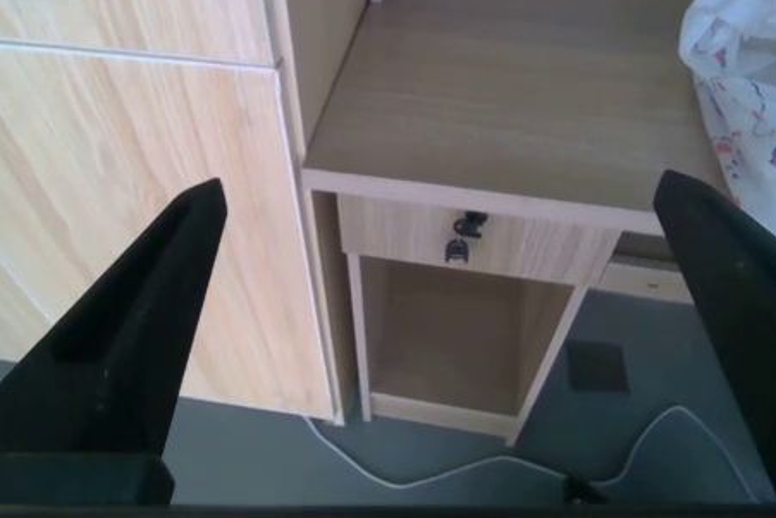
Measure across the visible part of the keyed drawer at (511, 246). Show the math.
Actual size ~ 27.9 cm
Opposite edges: (341, 224), (607, 259)
Size in pixels = sqrt((607 - 341)**2 + (259 - 224)**2) = 268 px
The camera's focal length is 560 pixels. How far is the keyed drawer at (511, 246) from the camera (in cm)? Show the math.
Depth = focal length * actual size / size in pixels = 560 * 27.9 / 268 = 58.3 cm
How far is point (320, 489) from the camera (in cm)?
99.5
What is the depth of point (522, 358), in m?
0.960
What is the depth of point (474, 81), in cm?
62.3
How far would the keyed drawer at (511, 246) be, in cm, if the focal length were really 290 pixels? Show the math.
Depth = focal length * actual size / size in pixels = 290 * 27.9 / 268 = 30.2 cm
